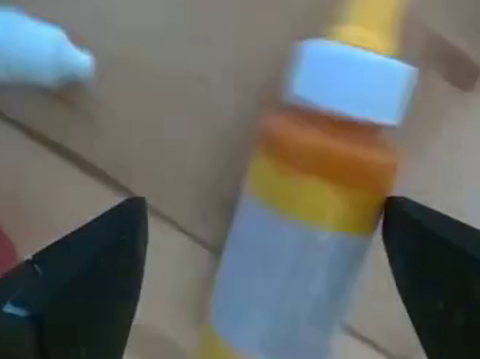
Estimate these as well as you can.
Q: The yellow bottle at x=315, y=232: lateral and vertical shift needed to align the TCP? Use millimeters.
A: 8 millimetres right and 0 millimetres down
Q: The yellow bottle — depth?
A) 55 millimetres
B) 106 millimetres
A: B) 106 millimetres
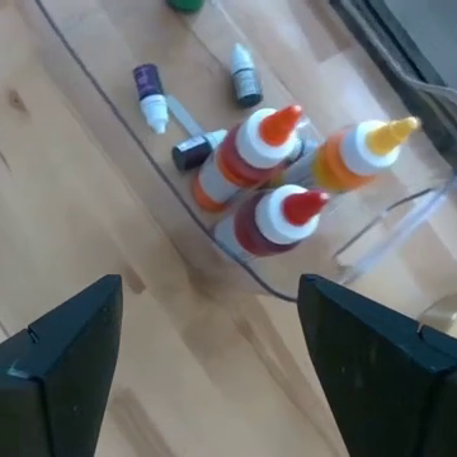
Q: The tub at x=386, y=217 — depth?
A) 330 millimetres
B) 592 millimetres
A: A) 330 millimetres
